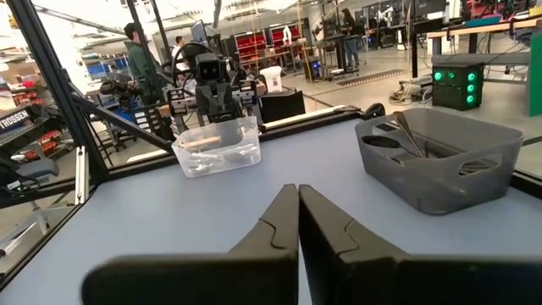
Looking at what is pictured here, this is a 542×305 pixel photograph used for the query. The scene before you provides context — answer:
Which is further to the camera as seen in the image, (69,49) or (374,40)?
(374,40)

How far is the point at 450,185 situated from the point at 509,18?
3429 mm

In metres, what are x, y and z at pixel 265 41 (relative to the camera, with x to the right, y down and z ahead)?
(-0.093, -1.891, 4.720)

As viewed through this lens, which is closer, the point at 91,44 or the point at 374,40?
the point at 91,44

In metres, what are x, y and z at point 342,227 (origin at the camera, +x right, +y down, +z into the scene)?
(0.018, 0.019, 0.070)

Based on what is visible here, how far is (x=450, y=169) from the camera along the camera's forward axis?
0.32m

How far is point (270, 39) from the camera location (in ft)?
15.57

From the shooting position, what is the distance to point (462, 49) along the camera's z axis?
353.5 cm

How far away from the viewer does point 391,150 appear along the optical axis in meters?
0.45

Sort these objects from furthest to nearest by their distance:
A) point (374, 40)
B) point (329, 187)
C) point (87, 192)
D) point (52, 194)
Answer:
point (374, 40), point (52, 194), point (87, 192), point (329, 187)

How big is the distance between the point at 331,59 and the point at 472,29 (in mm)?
2708

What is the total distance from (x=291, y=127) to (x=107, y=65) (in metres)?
4.07

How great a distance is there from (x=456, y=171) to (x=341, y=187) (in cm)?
17.1

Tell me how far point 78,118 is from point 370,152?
2.264ft

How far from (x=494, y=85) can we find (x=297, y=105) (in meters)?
2.67

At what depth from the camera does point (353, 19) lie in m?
4.88

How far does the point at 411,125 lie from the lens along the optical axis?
485 mm

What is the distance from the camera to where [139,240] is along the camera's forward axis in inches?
17.12

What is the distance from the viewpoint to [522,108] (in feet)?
8.80

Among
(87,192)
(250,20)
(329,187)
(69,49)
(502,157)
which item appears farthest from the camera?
(250,20)

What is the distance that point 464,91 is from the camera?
297.7 cm

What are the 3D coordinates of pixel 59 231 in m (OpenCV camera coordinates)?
(-0.405, 0.152, 0.524)

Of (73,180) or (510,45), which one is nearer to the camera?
(73,180)
